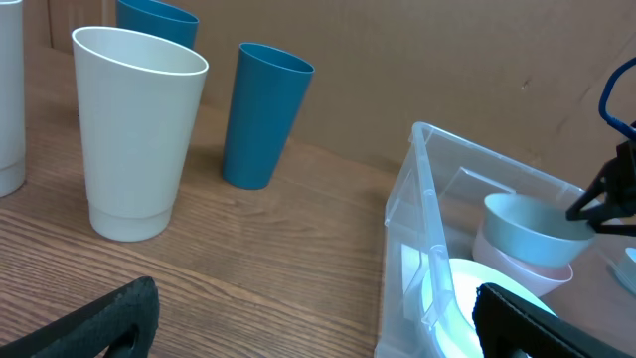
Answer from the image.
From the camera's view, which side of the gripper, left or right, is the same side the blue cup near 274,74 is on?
Left.
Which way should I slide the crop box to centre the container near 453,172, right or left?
Right.
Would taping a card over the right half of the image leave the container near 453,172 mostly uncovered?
No.
